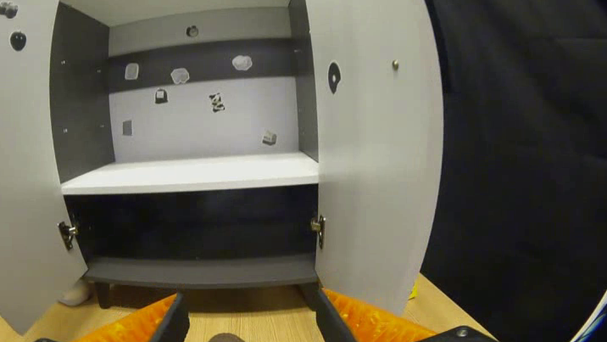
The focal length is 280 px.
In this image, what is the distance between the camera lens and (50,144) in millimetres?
318

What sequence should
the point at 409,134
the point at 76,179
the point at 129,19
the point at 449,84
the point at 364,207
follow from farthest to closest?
the point at 449,84
the point at 129,19
the point at 76,179
the point at 364,207
the point at 409,134

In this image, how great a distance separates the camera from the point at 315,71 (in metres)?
0.397

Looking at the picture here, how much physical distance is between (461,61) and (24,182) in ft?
4.194

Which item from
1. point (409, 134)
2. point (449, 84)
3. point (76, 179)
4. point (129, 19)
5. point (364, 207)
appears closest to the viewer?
point (409, 134)

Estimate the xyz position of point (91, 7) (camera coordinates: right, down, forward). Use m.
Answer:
(-0.454, -0.440, 0.362)

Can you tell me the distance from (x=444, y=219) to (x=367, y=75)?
3.062 ft

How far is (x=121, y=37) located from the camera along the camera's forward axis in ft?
1.755

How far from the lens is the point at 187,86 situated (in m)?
0.622

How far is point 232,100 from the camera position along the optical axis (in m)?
0.660

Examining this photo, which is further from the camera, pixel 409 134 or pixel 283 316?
pixel 283 316

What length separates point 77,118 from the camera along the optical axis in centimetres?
42.2

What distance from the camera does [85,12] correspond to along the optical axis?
1.214 feet

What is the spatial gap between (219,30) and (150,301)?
80.0 cm

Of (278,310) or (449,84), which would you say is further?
(449,84)

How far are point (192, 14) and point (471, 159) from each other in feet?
3.422

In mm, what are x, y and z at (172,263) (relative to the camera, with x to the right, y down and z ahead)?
(-257, 218, 474)

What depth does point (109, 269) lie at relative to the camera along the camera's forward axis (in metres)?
0.411

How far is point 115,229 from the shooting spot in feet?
1.878

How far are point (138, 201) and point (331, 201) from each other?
0.556 m

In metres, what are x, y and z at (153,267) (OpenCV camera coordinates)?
(-0.288, 0.225, 0.448)

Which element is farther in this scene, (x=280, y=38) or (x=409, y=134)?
(x=280, y=38)

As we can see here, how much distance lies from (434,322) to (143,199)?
0.824 meters
